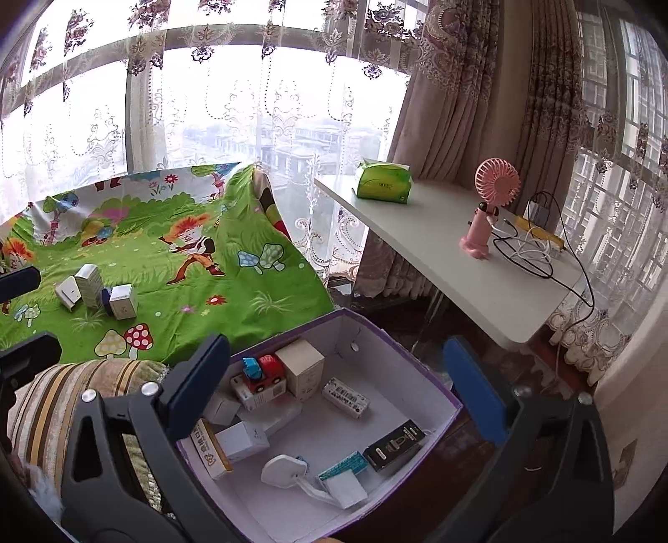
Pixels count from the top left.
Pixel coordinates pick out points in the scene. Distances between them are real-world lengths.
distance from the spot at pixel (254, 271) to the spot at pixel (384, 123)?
73.1 cm.

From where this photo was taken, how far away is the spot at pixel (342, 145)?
82.7 cm.

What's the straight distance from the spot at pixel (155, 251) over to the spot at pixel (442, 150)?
98.2 cm.

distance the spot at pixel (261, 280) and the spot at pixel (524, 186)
123.1 cm.

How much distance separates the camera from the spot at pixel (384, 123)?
84.1 cm.

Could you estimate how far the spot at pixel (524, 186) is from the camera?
97.1 cm.

